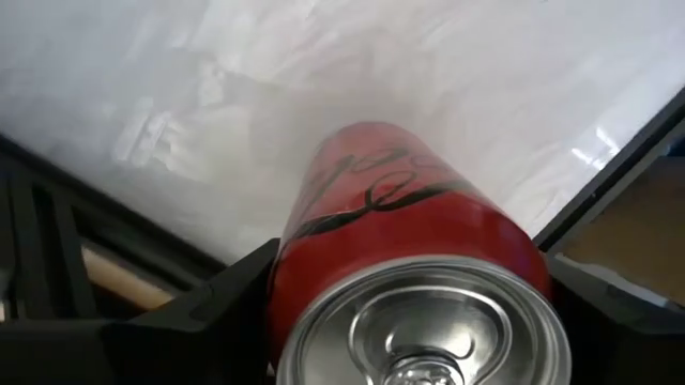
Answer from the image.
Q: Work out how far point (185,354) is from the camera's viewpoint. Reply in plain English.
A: Roughly 5.4 cm.
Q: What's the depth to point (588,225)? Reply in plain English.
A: It's about 19.6 cm away.
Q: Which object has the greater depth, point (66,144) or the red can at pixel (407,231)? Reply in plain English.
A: Looks like point (66,144).
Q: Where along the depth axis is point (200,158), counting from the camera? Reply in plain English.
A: 17.8 cm or so.
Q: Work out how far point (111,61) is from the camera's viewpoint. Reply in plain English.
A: Around 16.0 cm.
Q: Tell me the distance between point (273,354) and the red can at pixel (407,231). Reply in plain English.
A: Roughly 3.7 cm in a straight line.
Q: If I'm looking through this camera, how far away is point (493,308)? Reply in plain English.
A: Somewhere near 6.9 cm.
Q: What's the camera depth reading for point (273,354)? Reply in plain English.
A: Depth: 7.0 cm.
